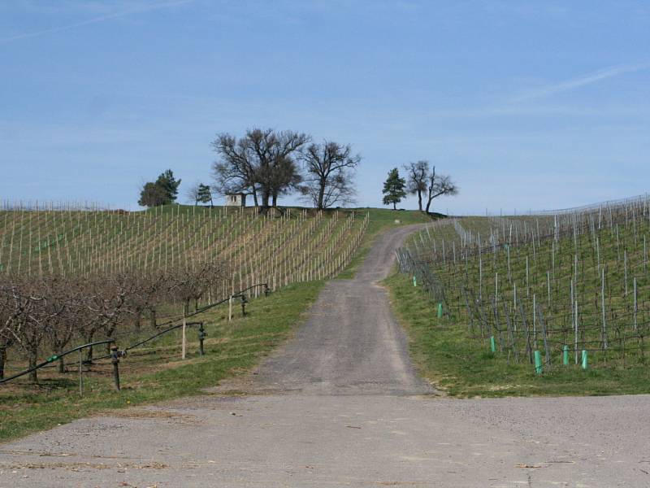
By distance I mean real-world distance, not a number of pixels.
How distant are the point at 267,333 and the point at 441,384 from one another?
11.6 m

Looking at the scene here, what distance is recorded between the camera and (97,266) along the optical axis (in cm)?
7350

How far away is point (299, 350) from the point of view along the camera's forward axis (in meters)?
29.7

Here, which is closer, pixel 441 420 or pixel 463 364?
pixel 441 420

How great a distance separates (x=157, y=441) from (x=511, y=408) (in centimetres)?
833

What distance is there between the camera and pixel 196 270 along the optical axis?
55969 millimetres

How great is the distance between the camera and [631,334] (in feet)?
98.5

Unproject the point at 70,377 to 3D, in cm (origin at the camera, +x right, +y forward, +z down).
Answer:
(-834, 2750, 438)

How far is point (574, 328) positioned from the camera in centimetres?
3030

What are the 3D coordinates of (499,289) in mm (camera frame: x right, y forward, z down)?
(9188, 44281, 2377)

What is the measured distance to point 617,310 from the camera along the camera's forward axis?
35.1m

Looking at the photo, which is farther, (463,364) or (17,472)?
(463,364)

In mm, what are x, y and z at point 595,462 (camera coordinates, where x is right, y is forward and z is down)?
(3877, 12055, 3131)

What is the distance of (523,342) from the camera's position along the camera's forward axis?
30094 millimetres

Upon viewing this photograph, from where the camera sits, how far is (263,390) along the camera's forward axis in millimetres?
22484

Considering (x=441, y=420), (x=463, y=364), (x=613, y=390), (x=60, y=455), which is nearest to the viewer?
(x=60, y=455)

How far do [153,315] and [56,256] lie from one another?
39.6 m

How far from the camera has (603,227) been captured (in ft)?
196

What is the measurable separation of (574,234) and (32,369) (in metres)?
39.8

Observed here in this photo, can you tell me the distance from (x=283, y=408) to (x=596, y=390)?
8196mm

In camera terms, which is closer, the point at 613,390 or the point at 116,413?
the point at 116,413

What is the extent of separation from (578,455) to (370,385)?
10.9 m

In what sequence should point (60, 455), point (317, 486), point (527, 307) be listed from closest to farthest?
point (317, 486), point (60, 455), point (527, 307)
